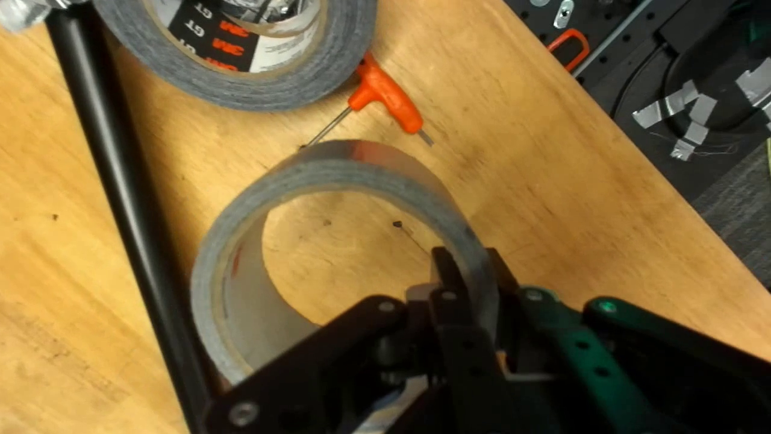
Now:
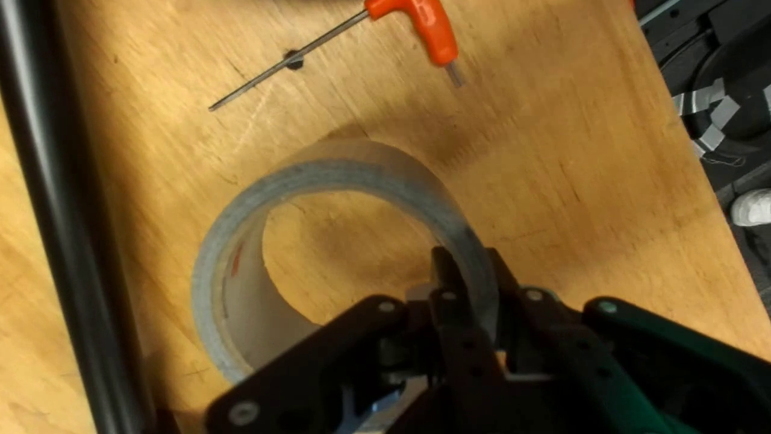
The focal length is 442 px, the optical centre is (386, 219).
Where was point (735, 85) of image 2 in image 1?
[706, 83]
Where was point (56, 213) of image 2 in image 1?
[157, 293]
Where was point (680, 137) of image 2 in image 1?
[627, 147]
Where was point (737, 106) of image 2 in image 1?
[714, 100]
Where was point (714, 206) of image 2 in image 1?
[677, 198]
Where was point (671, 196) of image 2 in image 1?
[634, 196]
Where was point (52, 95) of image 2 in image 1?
[147, 211]
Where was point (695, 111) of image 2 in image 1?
[672, 113]
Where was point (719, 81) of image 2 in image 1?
[688, 83]
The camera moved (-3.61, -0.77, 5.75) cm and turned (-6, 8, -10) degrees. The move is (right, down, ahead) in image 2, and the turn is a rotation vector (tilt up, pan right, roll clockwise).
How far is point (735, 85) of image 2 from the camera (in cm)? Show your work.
Match in image 1: (706, 83)
Lens distortion: small
Without the rotation = (706, 83) rotated by (6, -8, 10) degrees = (649, 95)
Parallax in x = 649 - 735 = -86 px
Pixels from centre = 649 - 386 = 263 px
Depth = (focal length * move right - pixels from centre * move ahead) / parallax = (442 * (-3.61) - 263 * 5.75) / (-86) = (-1595.62 - 1512.25) / (-86) = -3107.87 / (-86) = 36.1 cm
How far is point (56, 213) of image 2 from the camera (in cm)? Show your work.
Match in image 1: (157, 293)
Lens distortion: small
Without the rotation = (157, 293) rotated by (6, -8, 10) degrees = (68, 201)
Parallax in x = 68 - 56 = 12 px
Pixels from centre = 68 - 386 = -318 px
Depth = (focal length * move right - pixels from centre * move ahead) / parallax = (442 * (-3.61) - (-318) * 5.75) / 12 = (-1595.62 - (-1828.5)) / 12 = 232.88 / 12 = 19.4 cm
